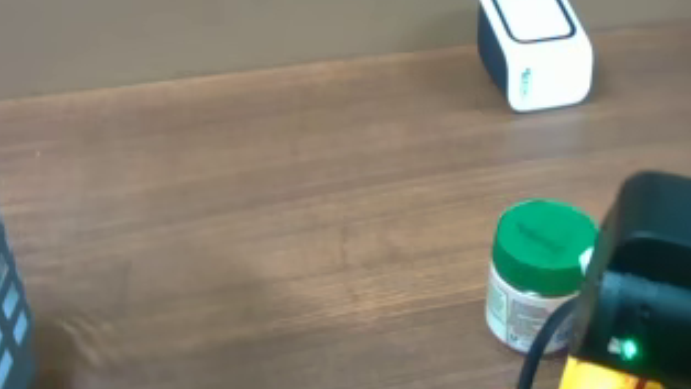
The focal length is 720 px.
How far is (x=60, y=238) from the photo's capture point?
0.59 meters

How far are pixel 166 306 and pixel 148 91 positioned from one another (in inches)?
12.47

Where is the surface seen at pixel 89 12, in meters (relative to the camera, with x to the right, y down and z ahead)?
(-0.249, -0.178, 0.738)

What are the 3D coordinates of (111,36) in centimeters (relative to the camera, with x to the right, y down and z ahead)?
(-23.4, -15.8, 75.6)

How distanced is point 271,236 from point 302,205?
4.4cm

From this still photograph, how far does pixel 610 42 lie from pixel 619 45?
1.1cm

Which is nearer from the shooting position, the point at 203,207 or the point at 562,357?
the point at 562,357

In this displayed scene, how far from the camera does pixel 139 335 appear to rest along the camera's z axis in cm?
50.5

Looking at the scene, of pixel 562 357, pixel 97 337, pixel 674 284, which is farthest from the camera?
pixel 97 337

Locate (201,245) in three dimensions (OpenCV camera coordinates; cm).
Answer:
(-11.2, 4.1, 57.4)

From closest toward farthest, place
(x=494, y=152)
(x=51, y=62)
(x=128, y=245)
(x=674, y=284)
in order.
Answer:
(x=674, y=284) < (x=128, y=245) < (x=494, y=152) < (x=51, y=62)

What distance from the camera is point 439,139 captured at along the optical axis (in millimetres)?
671

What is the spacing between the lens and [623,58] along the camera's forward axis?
775mm

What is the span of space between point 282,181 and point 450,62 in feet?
0.86

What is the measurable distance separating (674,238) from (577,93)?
0.52m

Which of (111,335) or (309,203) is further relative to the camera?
(309,203)

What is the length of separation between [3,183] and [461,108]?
425 millimetres

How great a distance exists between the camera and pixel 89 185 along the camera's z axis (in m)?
0.65

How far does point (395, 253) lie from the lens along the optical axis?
55.2cm

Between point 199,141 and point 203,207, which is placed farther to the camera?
point 199,141

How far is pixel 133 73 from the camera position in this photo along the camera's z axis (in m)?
0.78

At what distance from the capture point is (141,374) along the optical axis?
1.563 feet

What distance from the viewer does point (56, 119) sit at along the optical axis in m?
0.74
